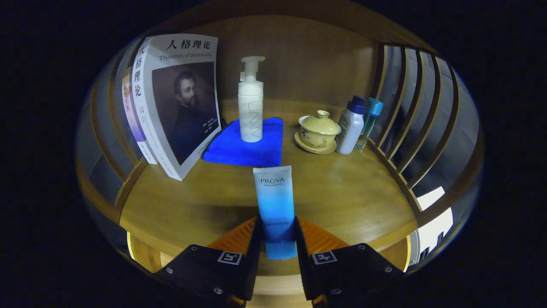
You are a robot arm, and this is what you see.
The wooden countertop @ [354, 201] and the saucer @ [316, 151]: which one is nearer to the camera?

The wooden countertop.

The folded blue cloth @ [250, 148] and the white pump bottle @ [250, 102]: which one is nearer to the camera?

The white pump bottle.

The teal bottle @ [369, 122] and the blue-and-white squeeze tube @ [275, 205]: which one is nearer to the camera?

The blue-and-white squeeze tube.

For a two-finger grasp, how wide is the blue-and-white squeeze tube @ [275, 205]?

About 3.2 centimetres.

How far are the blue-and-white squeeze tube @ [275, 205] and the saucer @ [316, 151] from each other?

About 17.0 centimetres.

